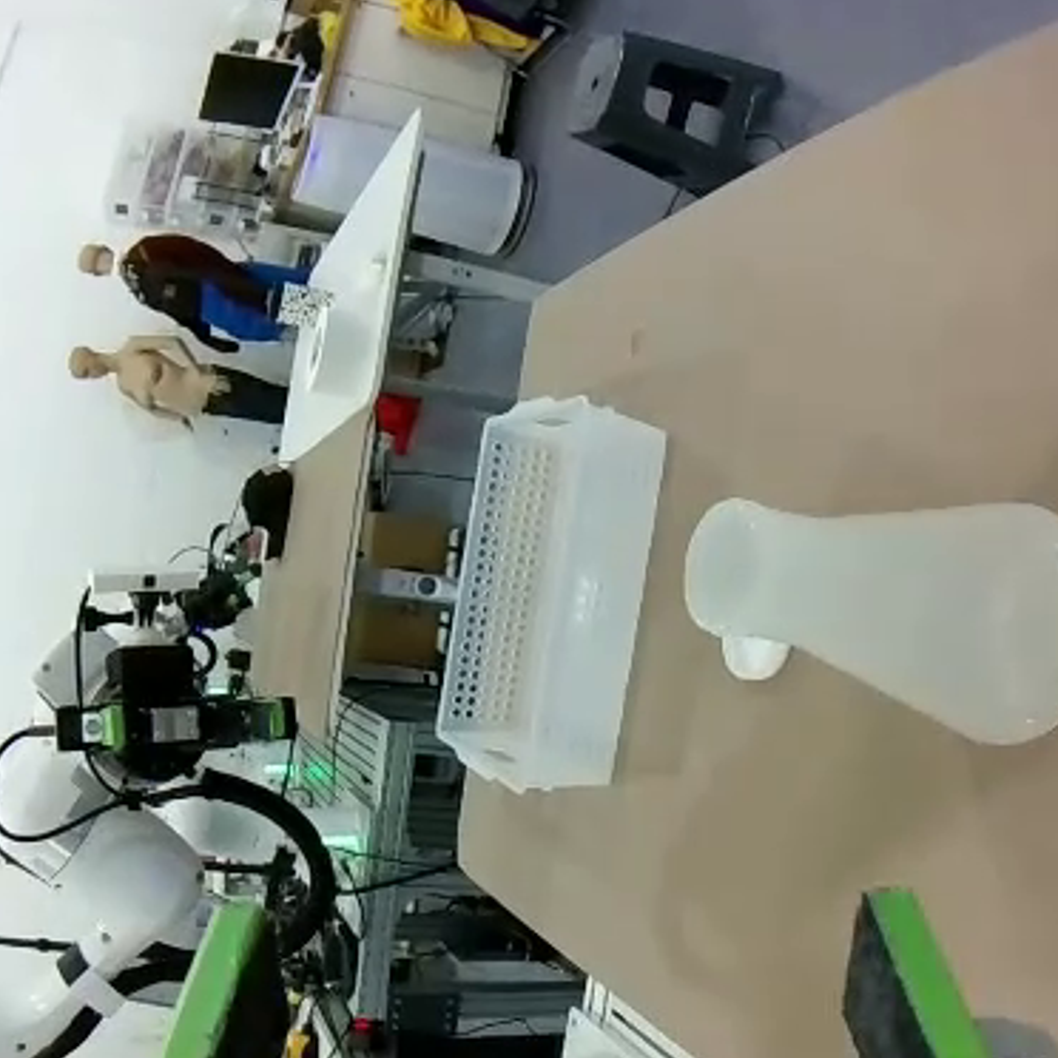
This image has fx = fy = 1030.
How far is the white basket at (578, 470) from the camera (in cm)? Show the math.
Physical size: about 27.9 cm
Edges: (519, 790), (581, 399)
Size in the image = sqrt((581 - 519)^2 + (790 - 399)^2) = 396 px
Distance from the camera = focal length * physical size / size in the image = 1030 * 27.9 / 396 = 72.6 cm
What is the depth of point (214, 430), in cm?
461.3
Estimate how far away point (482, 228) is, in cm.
365.3
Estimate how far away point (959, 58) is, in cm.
160.0
